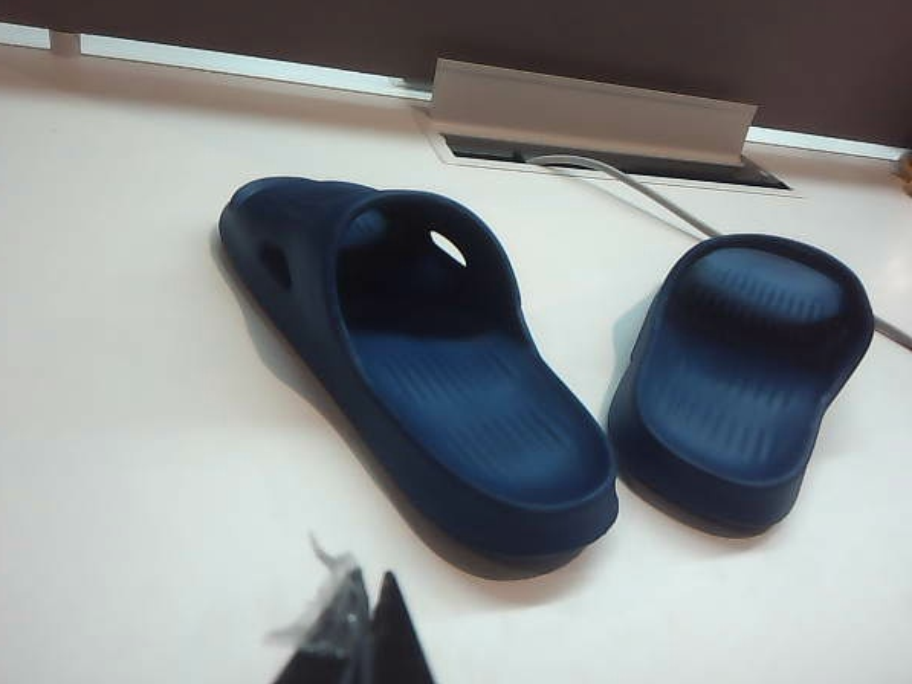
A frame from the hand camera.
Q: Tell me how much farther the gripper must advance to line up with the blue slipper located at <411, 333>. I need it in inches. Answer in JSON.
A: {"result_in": 8.8}
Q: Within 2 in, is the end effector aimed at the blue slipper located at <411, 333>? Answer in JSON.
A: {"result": false}
